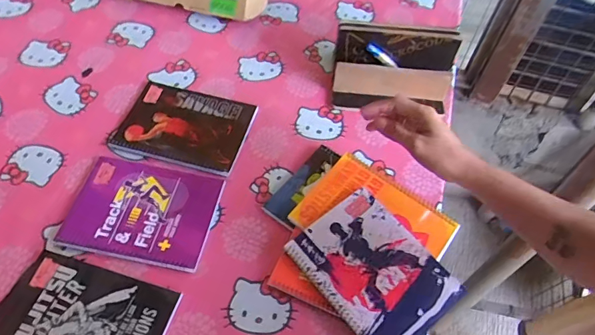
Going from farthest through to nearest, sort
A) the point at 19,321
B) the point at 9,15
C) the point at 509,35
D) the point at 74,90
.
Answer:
the point at 509,35 > the point at 9,15 > the point at 74,90 > the point at 19,321

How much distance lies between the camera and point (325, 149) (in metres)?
0.712

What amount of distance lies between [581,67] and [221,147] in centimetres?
127.4

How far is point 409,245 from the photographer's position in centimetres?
61.2

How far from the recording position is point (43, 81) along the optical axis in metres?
0.773

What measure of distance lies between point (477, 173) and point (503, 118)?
1.088 metres

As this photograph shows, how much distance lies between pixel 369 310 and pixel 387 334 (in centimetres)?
3.5

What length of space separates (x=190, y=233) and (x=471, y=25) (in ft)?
3.533

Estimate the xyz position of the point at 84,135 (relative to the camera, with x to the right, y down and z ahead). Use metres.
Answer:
(-0.341, -0.052, 0.711)

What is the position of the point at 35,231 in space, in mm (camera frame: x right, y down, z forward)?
(-362, 89, 613)

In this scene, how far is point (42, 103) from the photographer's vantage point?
743mm

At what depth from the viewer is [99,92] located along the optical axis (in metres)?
0.766

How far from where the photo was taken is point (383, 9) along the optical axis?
985mm

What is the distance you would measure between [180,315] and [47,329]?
0.156m

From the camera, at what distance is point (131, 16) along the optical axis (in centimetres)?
88.6

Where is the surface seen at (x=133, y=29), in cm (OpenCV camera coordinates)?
(-31.9, -26.9, 86.3)

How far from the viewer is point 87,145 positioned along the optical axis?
69.8cm

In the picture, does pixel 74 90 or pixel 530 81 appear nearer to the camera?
pixel 74 90

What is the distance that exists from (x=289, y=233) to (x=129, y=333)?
9.39 inches

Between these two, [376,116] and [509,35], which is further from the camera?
[509,35]

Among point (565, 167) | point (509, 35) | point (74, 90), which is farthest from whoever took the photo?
point (565, 167)

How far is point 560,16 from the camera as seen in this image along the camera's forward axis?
1275mm

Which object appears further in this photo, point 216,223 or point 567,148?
point 567,148
